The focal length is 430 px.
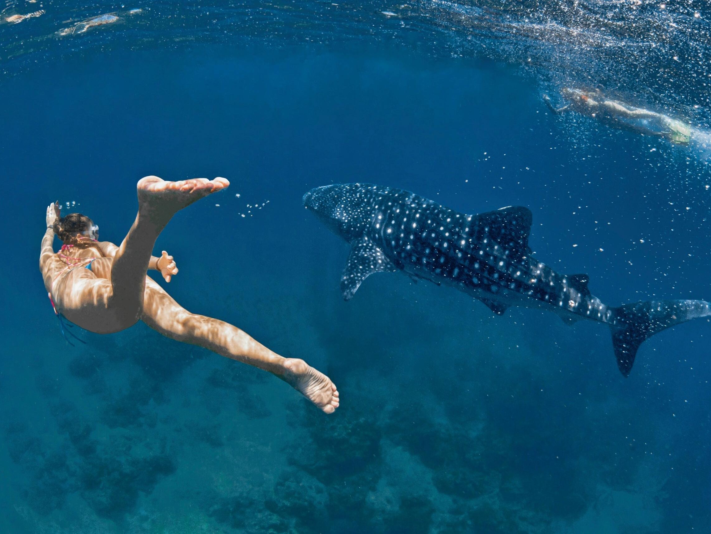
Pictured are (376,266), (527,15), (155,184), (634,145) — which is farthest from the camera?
(634,145)

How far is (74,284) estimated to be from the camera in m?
4.97

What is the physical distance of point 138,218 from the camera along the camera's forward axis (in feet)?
12.1

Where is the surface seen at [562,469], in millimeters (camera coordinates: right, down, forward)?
(8627, 8469, 18016)

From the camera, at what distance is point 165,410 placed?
60.7 ft

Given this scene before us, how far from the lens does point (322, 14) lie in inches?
729

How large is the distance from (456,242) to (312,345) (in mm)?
12251

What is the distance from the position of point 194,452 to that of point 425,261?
1402 centimetres

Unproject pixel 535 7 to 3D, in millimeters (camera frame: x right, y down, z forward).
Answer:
(5558, -7988, 13309)

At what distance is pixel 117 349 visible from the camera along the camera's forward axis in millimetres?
19685

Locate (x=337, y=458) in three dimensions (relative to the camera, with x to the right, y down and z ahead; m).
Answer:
(-0.66, 7.04, 15.92)

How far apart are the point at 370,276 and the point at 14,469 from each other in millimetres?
18373

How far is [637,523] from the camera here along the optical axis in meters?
19.1

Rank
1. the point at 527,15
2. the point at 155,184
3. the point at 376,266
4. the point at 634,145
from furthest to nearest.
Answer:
the point at 634,145 → the point at 527,15 → the point at 376,266 → the point at 155,184

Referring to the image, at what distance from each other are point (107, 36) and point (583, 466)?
2913 centimetres

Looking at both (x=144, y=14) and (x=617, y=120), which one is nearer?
(x=144, y=14)

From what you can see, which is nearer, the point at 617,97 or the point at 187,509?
the point at 187,509

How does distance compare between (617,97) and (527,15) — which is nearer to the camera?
(527,15)

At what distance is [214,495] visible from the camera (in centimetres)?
1664

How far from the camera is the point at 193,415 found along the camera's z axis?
18.1 m

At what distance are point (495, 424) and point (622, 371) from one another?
11061 mm

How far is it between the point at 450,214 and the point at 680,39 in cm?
1003

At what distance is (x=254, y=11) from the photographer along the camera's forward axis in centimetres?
1826
